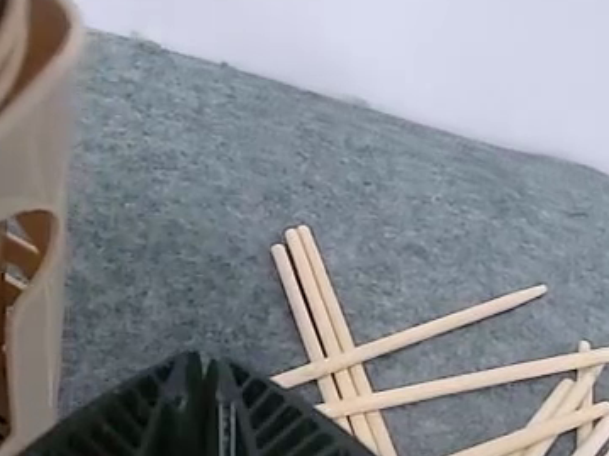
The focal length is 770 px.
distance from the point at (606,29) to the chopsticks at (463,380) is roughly nineteen centimetres
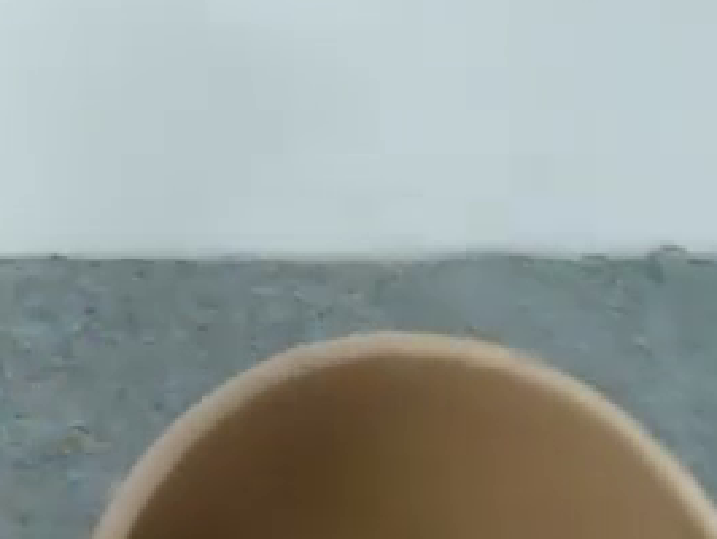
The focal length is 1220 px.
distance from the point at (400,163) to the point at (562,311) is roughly eight centimetres
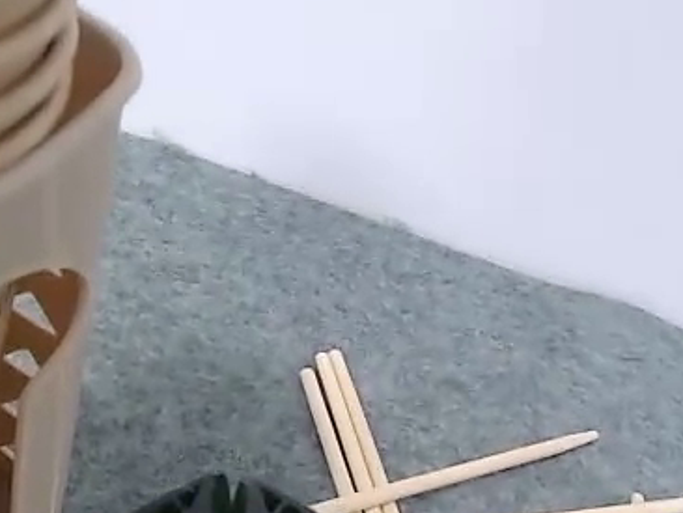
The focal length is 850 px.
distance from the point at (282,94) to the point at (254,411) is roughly seventeen centimetres
